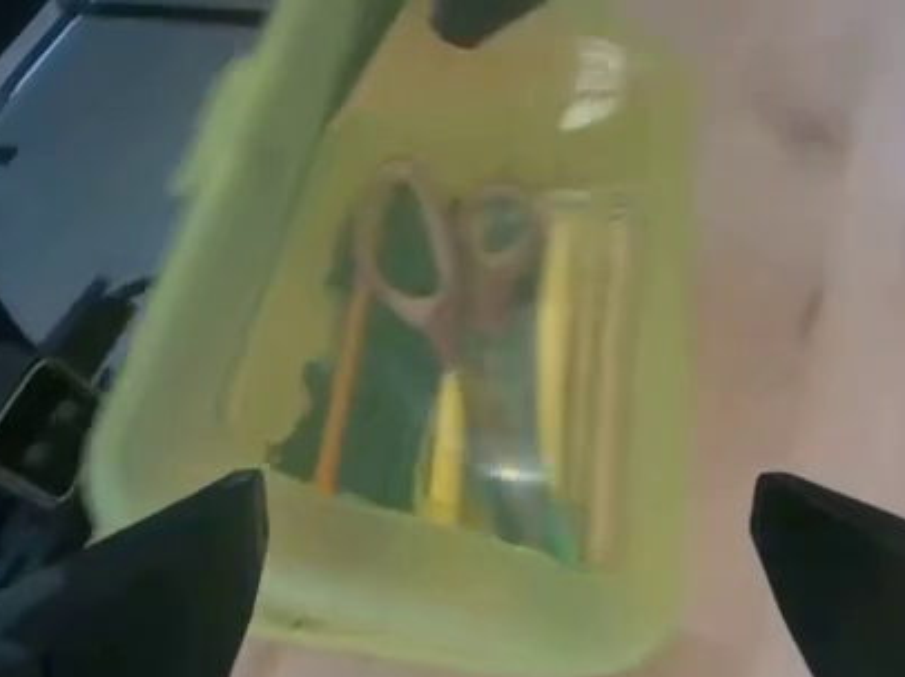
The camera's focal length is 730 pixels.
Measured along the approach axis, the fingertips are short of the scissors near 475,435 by 11.8 cm.
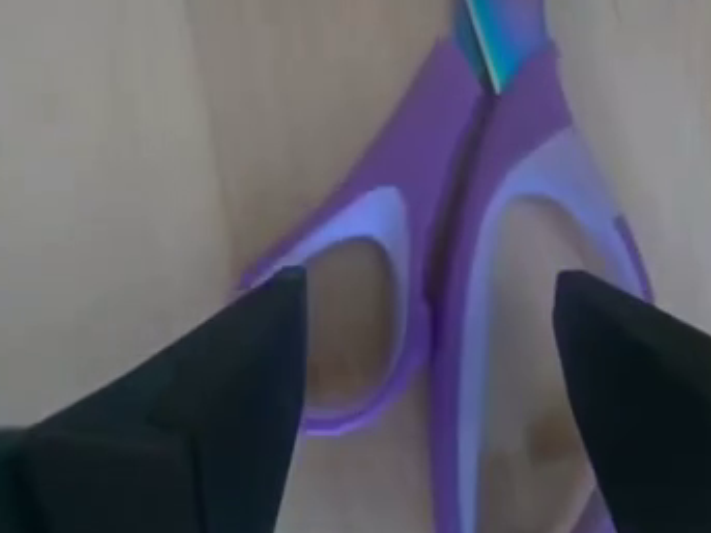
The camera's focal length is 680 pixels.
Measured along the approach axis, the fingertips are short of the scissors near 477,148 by 1.9 cm.
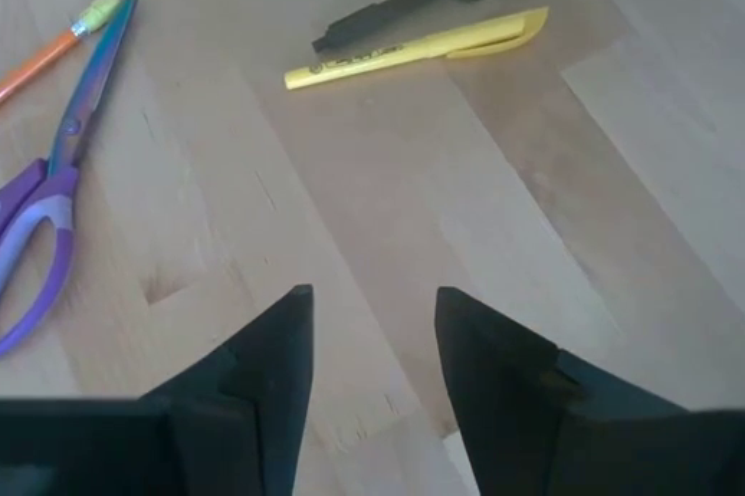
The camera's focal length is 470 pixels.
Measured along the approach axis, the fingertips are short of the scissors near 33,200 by 12.9 cm.
